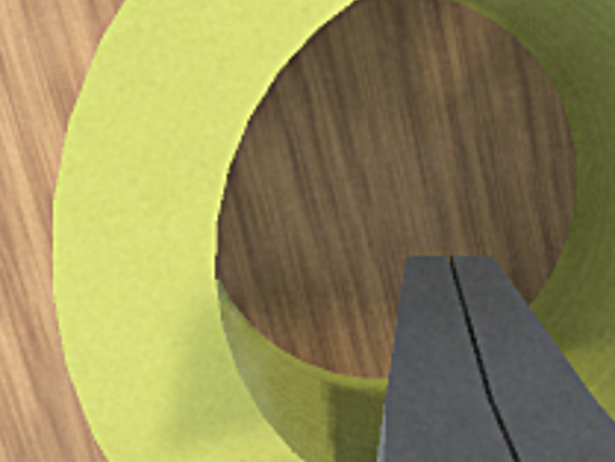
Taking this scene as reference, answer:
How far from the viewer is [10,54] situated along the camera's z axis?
0.124 m

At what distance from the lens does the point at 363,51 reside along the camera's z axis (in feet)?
0.444

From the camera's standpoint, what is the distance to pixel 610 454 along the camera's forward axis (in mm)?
83

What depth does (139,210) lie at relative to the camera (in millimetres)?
86

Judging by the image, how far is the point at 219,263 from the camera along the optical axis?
0.455ft

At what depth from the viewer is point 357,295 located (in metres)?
0.145

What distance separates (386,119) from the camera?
0.139 meters
